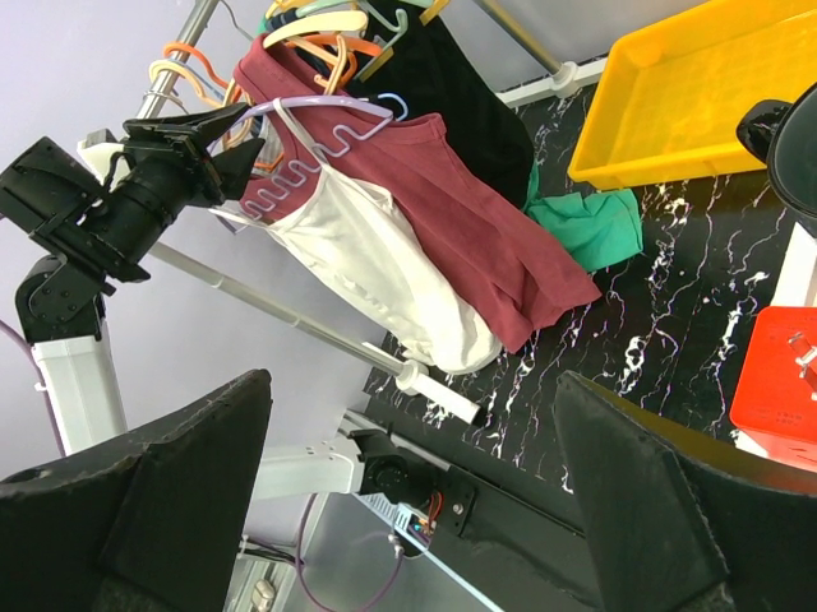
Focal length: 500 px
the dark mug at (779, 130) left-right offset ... 17.1 centimeters right
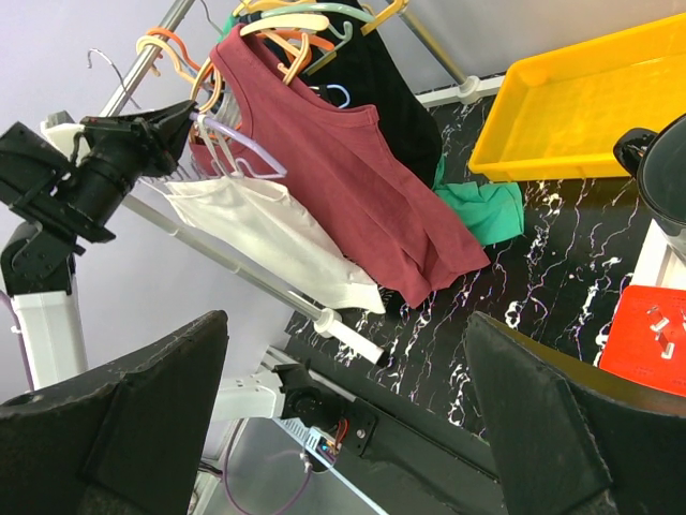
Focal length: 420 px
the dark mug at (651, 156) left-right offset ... 18.6 centimeters right
